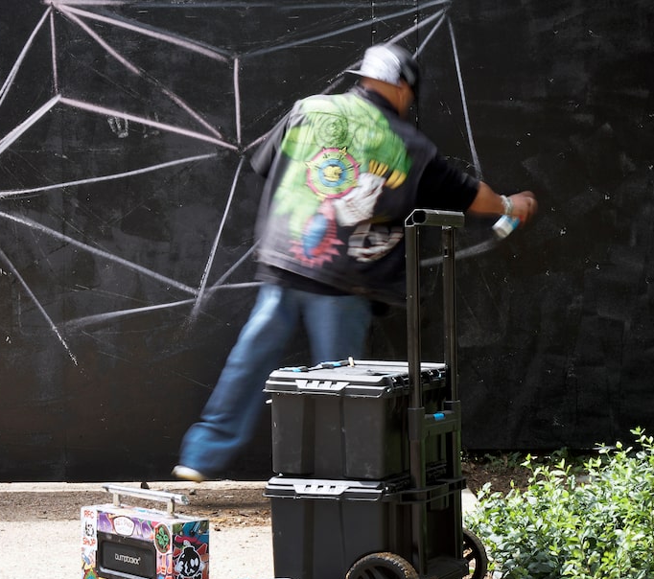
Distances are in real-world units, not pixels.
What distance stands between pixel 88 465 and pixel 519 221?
3141mm

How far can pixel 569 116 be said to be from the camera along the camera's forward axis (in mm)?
6997

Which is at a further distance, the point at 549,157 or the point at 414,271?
the point at 549,157

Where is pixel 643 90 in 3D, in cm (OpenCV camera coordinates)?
(203, -128, 701)

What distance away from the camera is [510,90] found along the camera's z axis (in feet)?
22.8

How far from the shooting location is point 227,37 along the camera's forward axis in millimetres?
6835

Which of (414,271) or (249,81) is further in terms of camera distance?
(249,81)

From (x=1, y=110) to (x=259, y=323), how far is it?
6.83ft

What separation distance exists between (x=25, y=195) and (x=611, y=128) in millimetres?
3744

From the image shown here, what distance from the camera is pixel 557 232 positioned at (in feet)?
23.0

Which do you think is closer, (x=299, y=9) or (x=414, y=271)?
(x=414, y=271)

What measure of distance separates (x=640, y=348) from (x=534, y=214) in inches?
43.5

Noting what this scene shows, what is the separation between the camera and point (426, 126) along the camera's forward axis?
692 cm

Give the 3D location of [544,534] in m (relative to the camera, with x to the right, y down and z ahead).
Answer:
(0.91, 1.03, 4.59)

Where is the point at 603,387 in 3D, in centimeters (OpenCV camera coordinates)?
(178, 63, 704)

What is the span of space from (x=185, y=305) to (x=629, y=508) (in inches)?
135

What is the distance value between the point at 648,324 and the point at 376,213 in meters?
1.95

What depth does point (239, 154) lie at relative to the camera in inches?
270

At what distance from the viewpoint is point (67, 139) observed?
22.4 feet

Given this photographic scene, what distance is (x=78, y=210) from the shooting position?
6.84 meters

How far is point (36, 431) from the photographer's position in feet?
22.4
